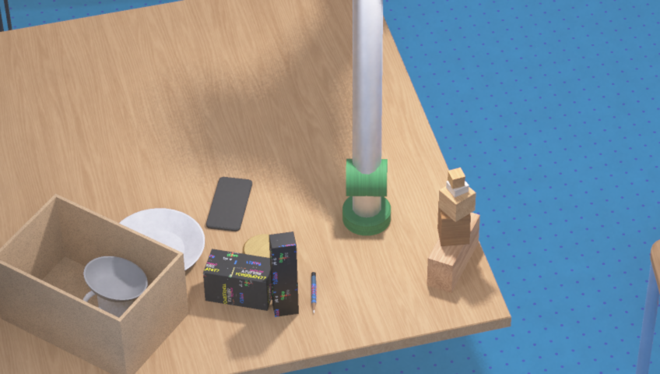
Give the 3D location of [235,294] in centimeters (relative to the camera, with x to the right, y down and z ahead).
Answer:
(-18.2, 20.5, 407.7)

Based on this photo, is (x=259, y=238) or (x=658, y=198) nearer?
(x=259, y=238)

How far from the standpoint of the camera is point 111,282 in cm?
400.8

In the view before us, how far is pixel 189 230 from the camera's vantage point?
422.6 centimetres

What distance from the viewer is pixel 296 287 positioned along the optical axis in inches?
158.65

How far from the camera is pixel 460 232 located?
4077 millimetres

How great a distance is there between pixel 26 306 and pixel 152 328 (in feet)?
0.801

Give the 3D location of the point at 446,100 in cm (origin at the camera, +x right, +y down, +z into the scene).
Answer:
(29.7, -22.1, 541.7)

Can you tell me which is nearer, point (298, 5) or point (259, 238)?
point (259, 238)

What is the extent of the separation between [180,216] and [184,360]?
14.15 inches

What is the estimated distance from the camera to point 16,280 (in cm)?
396.1

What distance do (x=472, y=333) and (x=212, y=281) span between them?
1.667 ft

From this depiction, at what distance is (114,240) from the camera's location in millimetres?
4061

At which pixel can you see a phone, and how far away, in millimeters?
(229, 204), 4285 millimeters

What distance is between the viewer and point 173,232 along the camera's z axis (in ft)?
13.899

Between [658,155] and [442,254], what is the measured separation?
4.390ft

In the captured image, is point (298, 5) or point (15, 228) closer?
point (15, 228)

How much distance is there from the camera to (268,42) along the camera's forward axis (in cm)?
464.8
